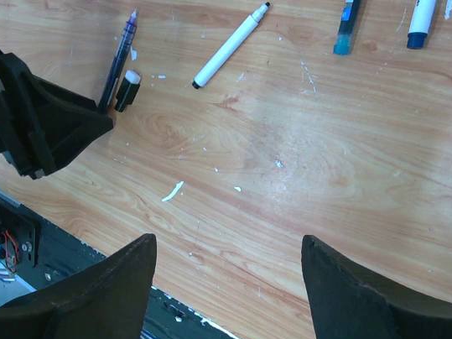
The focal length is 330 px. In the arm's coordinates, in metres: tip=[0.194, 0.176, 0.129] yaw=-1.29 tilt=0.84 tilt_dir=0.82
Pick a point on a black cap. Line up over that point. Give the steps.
Black cap: at (416, 38)
Spot straight below the gripper: (299, 201)
Offset right in the image ≈ 0.071 m
Offset up in the image ≈ 0.105 m
Image right, in the arm's axes = (cos(yaw), sin(yaw)) = (cos(-1.29), sin(-1.29)) = (0.277, -0.961)
Image up, in the arm's axes = (-sin(yaw), cos(yaw)) = (0.961, 0.277)
Move = offset right * image right + offset up * image up = 0.071 * (0.277, -0.961) + 0.105 * (0.961, 0.277) = (0.121, -0.039) m
Goal = tip + move = (0.194, 0.176) + (0.121, -0.039) = (0.315, 0.137) m
Length of the move = sqrt(0.121^2 + (-0.039)^2) = 0.127 m
Lined up already (within 0.02 m)? 0.127 >= 0.02, so no
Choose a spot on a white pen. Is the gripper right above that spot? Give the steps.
White pen: at (251, 23)
Spot straight below the gripper: (299, 201)
Offset right in the image ≈ -0.039 m
Offset up in the image ≈ 0.132 m
Image right, in the arm's axes = (cos(yaw), sin(yaw)) = (cos(-1.29), sin(-1.29)) = (0.277, -0.961)
Image up, in the arm's axes = (-sin(yaw), cos(yaw)) = (0.961, 0.277)
Move = offset right * image right + offset up * image up = -0.039 * (0.277, -0.961) + 0.132 * (0.961, 0.277) = (0.116, 0.074) m
Goal = tip + move = (0.194, 0.176) + (0.116, 0.074) = (0.310, 0.250) m
Length of the move = sqrt(0.116^2 + 0.074^2) = 0.138 m
Lined up (within 0.02 m)? 0.138 >= 0.02, so no
